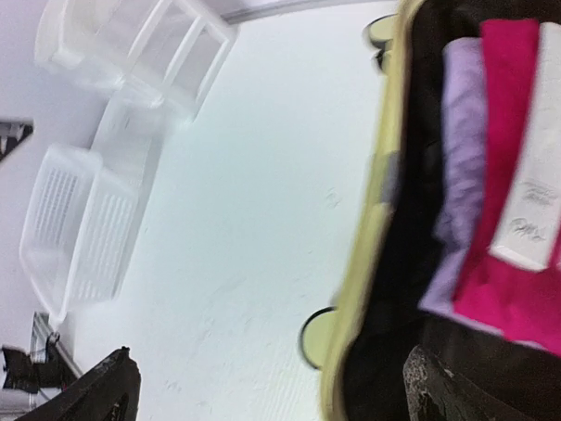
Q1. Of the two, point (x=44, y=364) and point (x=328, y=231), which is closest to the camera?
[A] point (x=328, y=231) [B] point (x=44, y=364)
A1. [A] point (x=328, y=231)

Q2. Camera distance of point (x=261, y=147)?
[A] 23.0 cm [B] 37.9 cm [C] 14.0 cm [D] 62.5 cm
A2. [B] 37.9 cm

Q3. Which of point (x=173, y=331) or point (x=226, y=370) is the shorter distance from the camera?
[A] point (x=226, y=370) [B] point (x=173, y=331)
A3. [A] point (x=226, y=370)

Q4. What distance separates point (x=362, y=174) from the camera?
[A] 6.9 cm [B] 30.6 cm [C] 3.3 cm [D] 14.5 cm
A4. [B] 30.6 cm

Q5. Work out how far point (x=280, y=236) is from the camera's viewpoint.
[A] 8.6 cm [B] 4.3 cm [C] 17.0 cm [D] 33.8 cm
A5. [D] 33.8 cm

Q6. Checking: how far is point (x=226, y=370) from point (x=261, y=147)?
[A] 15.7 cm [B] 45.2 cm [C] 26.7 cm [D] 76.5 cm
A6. [C] 26.7 cm

